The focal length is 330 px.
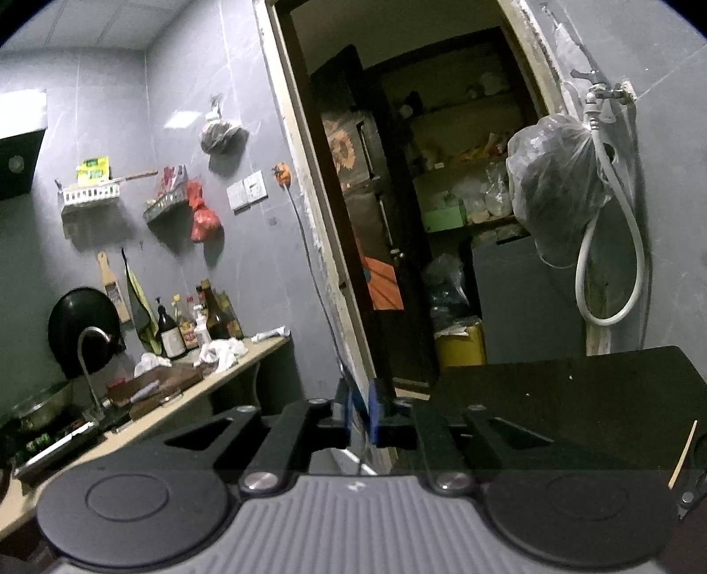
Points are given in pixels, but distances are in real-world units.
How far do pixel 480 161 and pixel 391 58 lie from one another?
0.891 m

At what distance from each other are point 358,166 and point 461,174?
0.681 m

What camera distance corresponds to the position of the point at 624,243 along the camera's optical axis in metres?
0.535

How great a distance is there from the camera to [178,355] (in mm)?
1192

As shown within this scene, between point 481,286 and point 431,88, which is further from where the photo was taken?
point 431,88

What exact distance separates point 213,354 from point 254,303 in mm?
260

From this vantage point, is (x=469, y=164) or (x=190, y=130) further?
(x=469, y=164)

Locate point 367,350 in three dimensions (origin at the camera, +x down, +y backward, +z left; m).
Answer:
(0.148, -1.073, -0.032)

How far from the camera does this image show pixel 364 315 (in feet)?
3.530

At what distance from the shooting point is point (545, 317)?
1039 millimetres

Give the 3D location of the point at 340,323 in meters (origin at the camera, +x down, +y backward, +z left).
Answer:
(0.057, -1.021, 0.054)

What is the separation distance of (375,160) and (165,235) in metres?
1.108

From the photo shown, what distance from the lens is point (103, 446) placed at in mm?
570

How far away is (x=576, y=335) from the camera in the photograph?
992 mm

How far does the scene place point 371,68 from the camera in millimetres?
1733

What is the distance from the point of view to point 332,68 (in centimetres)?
151.1

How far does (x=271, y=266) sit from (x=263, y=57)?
2.417 ft

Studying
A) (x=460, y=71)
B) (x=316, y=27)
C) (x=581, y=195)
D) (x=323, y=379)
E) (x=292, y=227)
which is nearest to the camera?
(x=581, y=195)

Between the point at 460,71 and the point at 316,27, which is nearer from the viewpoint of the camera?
the point at 316,27

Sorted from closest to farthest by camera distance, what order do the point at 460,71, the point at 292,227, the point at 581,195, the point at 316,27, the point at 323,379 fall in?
the point at 581,195 < the point at 292,227 < the point at 323,379 < the point at 316,27 < the point at 460,71

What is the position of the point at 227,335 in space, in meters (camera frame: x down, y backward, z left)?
(0.110, -1.148, 0.482)

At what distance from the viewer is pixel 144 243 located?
1.167 m

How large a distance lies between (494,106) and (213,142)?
1606 mm
